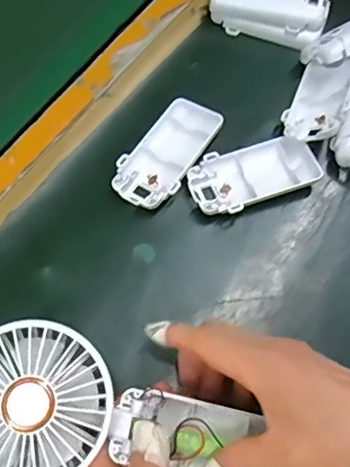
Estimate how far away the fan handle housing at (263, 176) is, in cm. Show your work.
Edge pixels: (191, 196), (312, 151)
Real span ≈ 9.8 cm
Span in pixels = sqrt((312 - 191)^2 + (196 - 151)^2) = 129 px
Focal length ≈ 520 px
Distance = focal length * real span / span in pixels = 520 * 9.8 / 129 = 39.5 cm
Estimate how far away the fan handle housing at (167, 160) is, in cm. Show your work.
Edge pixels: (210, 109), (124, 200)
Real span ≈ 9.5 cm
Span in pixels = sqrt((210 - 124)^2 + (200 - 109)^2) = 125 px
Distance = focal length * real span / span in pixels = 520 * 9.5 / 125 = 39.5 cm
